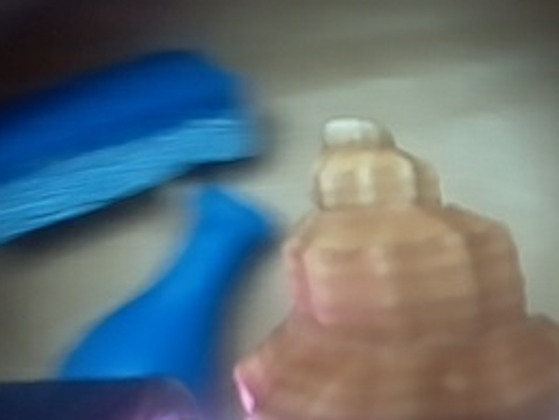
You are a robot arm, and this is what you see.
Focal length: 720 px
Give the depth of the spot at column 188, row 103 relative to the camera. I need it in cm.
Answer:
16.4
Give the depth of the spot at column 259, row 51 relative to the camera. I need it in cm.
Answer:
17.7
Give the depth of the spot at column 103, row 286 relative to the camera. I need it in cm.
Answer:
18.9
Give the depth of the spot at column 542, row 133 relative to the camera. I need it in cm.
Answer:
16.3
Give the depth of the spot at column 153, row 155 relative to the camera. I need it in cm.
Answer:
16.6
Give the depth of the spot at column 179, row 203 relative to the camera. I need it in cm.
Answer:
18.3
